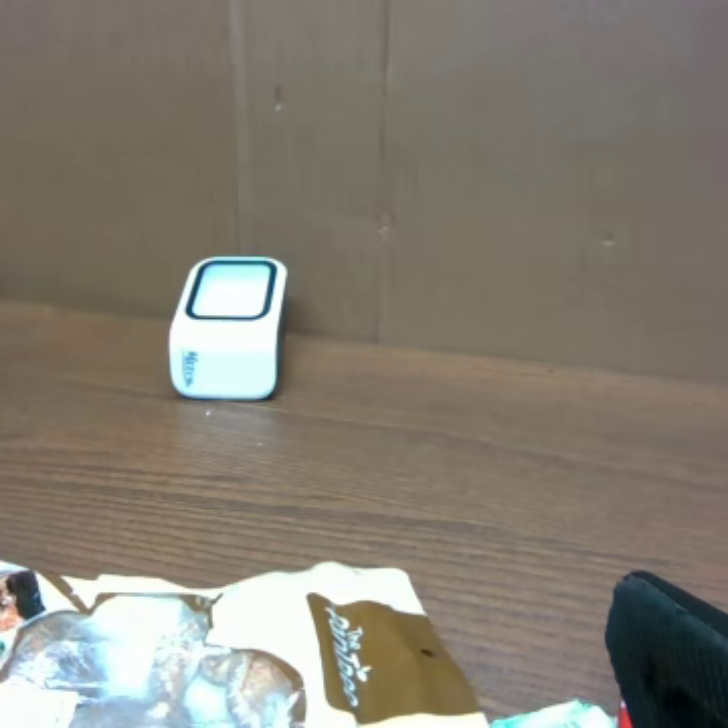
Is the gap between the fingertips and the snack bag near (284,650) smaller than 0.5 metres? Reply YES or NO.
YES.
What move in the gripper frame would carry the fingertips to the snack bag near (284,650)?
0.007 metres left, 0.159 metres down, 0.132 metres forward.
